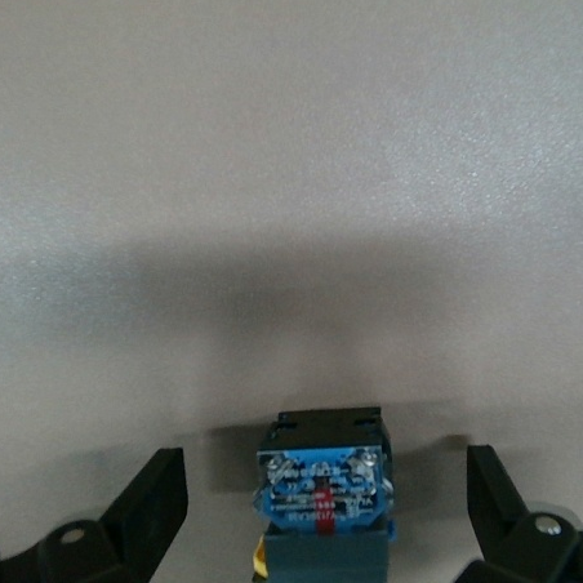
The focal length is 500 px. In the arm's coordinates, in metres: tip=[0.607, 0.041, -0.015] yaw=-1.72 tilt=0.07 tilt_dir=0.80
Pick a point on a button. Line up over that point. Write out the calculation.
Button: pixel (323, 495)
Going straight down, the gripper lands at: (326, 457)
Error right in the image ≈ 0.005 m
Error up in the image ≈ 0.010 m (measured in the arm's xy plane; from this camera angle, the point appears below the landing spot)
Image right, in the arm's axes = (cos(yaw), sin(yaw)) = (cos(-1.72), sin(-1.72)) = (-0.149, -0.989)
Image up, in the arm's axes = (-sin(yaw), cos(yaw)) = (0.989, -0.149)
Move = error right × image right + error up × image up = 0.005 × (-0.149, -0.989) + 0.010 × (0.989, -0.149) = (0.009, -0.006) m
Target = tip + move = (0.607, 0.041) + (0.009, -0.006) = (0.616, 0.035) m
Length of the move = √(0.009² + (-0.006)²) = 0.011 m
Lined up before moving (within 0.02 m)? 0.011 < 0.02, so yes
